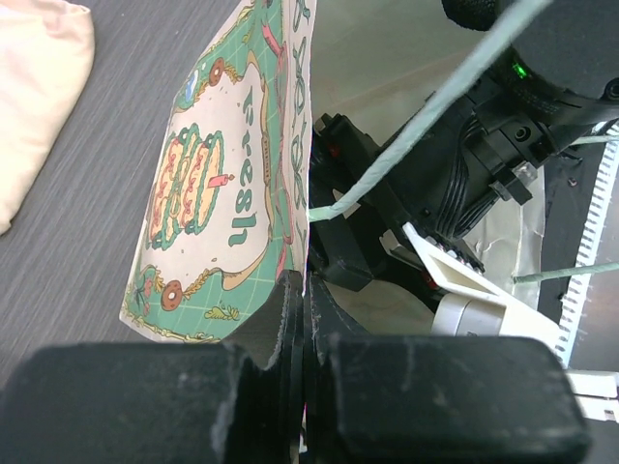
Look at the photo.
1. left/right distance from the fingertips to the beige cloth at 45,34
(Unit: cm) Return JSON. Positive means right.
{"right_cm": -27.0}
2. How far must the end effector move forward until its tips are level with the beige cloth at 45,34 in cm? Return JSON.
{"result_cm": 33.2}
